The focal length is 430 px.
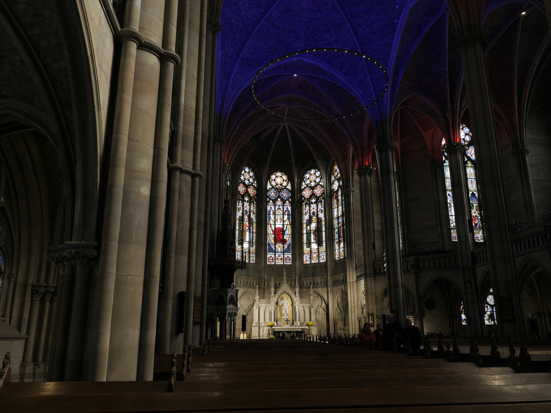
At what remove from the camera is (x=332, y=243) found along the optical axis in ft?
106

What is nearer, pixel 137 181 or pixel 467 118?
pixel 137 181

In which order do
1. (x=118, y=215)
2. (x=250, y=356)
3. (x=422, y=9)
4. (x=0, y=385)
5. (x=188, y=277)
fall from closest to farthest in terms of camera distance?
(x=0, y=385) → (x=118, y=215) → (x=250, y=356) → (x=188, y=277) → (x=422, y=9)

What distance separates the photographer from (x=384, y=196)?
22.2 meters

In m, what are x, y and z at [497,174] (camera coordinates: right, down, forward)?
(6.98, -1.01, 13.29)

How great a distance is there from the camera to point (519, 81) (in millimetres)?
21841

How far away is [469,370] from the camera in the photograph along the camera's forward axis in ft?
16.2

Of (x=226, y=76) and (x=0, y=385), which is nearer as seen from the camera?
(x=0, y=385)

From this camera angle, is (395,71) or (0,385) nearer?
(0,385)

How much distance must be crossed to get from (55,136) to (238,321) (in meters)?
25.4

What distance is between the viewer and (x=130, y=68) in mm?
6908

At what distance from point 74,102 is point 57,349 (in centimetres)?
351

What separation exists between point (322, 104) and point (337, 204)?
8.35 meters

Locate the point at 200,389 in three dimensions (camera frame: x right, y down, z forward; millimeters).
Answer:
(-641, 1566, 3680)

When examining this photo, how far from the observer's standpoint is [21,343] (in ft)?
44.5

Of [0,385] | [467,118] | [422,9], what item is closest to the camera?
[0,385]

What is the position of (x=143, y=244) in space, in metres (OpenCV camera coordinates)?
(-2.00, 0.57, 6.54)

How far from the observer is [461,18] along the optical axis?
1546cm

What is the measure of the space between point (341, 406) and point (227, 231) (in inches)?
744

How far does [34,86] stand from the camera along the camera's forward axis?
8503 mm

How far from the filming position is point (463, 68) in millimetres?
14558

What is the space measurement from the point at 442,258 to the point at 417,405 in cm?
2248

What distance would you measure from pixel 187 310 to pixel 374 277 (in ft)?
53.1
